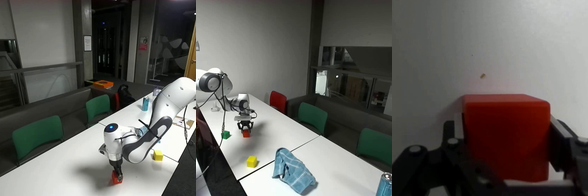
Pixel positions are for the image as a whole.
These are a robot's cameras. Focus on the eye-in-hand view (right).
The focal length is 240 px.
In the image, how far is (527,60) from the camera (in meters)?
0.20

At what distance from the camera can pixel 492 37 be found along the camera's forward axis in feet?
0.62

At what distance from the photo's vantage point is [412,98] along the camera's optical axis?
190mm

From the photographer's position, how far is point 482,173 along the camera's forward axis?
9.4 centimetres

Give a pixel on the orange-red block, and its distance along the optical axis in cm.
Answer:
[507,144], 15.1 cm

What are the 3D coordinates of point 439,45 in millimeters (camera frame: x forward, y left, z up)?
(185, 40, 41)

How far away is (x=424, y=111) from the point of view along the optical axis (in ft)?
0.63

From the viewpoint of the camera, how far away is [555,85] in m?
0.20

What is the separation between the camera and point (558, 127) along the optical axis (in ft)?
0.50

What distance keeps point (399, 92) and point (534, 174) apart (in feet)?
0.39

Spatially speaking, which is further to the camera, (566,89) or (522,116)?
(566,89)

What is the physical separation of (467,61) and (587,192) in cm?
13.0

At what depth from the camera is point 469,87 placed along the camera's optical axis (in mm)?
194

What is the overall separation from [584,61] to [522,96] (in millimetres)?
57

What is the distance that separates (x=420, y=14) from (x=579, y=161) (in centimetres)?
14.7

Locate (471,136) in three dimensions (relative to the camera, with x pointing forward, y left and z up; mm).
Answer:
(148, 12, -24)

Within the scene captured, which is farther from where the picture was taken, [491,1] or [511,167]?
[491,1]
